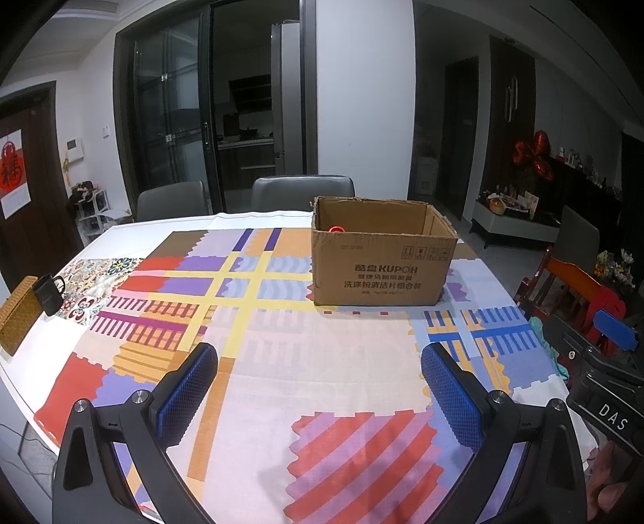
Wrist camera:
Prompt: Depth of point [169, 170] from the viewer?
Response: The camera is 1.54 metres from point [169, 170].

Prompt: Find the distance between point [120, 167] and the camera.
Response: 1.37 metres.

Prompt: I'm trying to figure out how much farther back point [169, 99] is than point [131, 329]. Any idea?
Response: It's 0.83 metres deeper.

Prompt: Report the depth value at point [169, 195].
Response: Looks like 0.89 metres.

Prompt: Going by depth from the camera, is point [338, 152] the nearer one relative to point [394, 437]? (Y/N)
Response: N

